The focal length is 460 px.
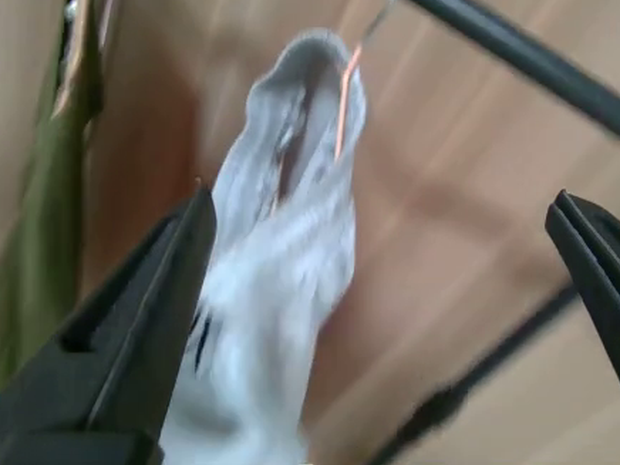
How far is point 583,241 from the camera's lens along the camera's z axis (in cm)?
13.3

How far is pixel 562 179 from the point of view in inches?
18.90

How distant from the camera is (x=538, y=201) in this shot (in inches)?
19.90

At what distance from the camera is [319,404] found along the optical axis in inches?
38.24

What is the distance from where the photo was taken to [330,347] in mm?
828
